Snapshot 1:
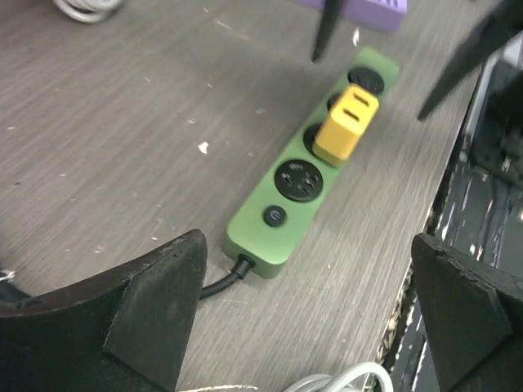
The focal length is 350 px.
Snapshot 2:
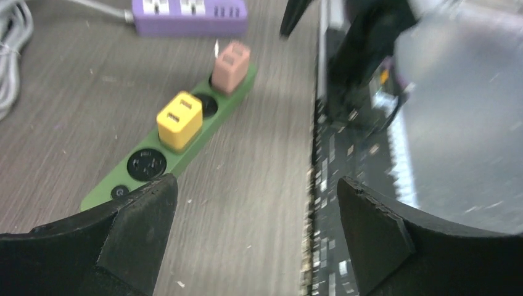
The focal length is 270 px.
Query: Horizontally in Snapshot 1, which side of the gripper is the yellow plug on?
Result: right
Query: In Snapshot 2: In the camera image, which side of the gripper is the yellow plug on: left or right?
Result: left
